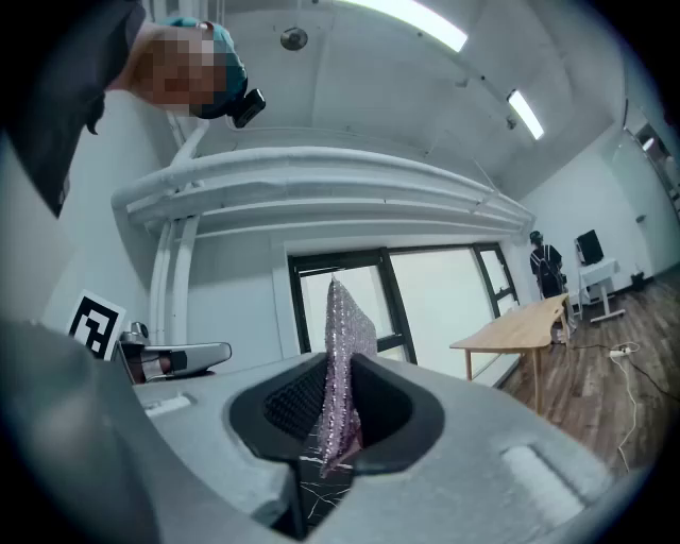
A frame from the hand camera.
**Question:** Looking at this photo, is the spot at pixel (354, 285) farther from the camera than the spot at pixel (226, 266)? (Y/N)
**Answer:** Y

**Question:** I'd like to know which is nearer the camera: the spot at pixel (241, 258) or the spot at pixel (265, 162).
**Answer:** spot at pixel (265, 162)

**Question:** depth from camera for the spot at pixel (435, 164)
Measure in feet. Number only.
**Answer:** 6.2

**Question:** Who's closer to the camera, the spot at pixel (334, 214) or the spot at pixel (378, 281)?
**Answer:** spot at pixel (334, 214)

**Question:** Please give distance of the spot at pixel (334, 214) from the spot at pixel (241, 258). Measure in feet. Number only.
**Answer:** 2.6

